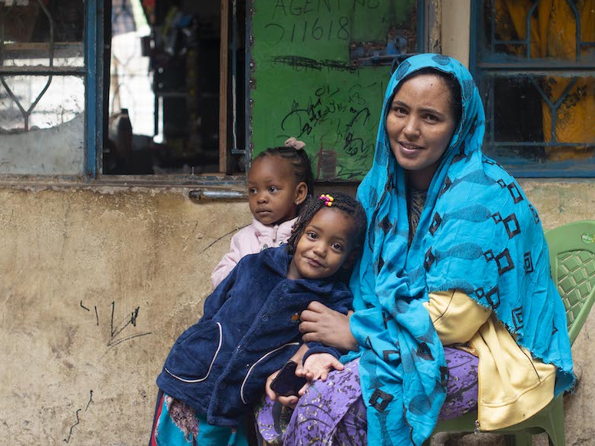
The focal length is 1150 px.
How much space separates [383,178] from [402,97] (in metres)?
0.24

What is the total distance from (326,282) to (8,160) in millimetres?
1647

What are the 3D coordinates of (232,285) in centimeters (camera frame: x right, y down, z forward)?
(-19, 18, 337)

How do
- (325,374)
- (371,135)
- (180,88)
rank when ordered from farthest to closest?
1. (180,88)
2. (371,135)
3. (325,374)

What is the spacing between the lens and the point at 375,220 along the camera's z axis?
3.23 metres

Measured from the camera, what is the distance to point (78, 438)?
4193 millimetres

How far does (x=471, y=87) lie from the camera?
3.14 m

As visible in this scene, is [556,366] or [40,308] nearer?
[556,366]

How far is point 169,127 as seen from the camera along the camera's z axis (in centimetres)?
734

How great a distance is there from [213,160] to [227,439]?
9.82ft

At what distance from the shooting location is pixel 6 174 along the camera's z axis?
4.34 metres

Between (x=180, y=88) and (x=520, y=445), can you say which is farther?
(x=180, y=88)

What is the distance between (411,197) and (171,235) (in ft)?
3.87

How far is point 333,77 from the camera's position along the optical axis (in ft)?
13.5

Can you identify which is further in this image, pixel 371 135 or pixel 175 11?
pixel 175 11

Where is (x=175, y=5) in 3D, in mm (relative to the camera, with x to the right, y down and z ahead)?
(-800, -1425, 7649)

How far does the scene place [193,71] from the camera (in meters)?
7.11

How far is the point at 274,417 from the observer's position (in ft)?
10.3

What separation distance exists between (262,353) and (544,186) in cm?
145

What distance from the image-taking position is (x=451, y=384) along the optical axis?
297 cm

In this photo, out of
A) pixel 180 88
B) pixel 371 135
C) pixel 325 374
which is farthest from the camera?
pixel 180 88

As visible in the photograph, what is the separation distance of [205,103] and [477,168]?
12.8 ft

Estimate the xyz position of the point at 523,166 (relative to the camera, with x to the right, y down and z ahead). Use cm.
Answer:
(84, -21, 428)
